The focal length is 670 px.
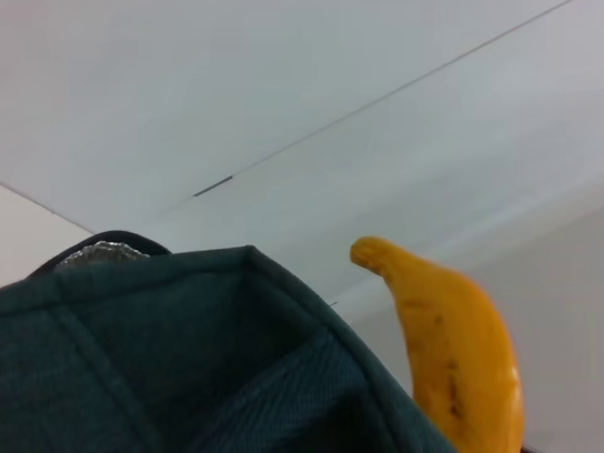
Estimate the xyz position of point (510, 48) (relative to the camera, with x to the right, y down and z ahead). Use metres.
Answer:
(0.194, -0.167, 0.647)

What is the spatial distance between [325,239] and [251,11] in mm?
530

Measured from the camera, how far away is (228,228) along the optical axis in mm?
770

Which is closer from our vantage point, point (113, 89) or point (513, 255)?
point (113, 89)

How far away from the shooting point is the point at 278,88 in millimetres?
545

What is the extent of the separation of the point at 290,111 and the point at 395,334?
41.94 inches

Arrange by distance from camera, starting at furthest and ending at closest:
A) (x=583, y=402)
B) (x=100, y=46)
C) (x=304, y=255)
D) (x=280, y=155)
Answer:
(x=583, y=402) > (x=304, y=255) > (x=280, y=155) > (x=100, y=46)

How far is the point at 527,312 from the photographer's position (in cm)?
151.1

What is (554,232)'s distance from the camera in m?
1.523

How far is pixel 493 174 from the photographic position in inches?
38.75

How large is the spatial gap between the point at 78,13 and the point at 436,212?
74.1cm

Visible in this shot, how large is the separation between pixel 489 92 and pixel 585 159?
44.9 centimetres

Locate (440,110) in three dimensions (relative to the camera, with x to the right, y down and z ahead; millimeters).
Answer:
(143, -120, 710)

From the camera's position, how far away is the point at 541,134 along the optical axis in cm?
90.9

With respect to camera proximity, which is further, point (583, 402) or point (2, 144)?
point (583, 402)

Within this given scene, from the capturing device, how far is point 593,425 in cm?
145.4

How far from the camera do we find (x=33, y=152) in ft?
1.609

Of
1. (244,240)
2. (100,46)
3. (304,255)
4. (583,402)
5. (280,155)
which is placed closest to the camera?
(100,46)

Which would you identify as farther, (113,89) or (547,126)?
(547,126)

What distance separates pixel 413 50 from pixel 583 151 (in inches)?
22.70

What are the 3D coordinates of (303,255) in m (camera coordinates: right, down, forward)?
(0.002, 0.043, 0.978)

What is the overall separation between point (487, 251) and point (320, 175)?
2.636 feet

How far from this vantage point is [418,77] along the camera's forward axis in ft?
2.051
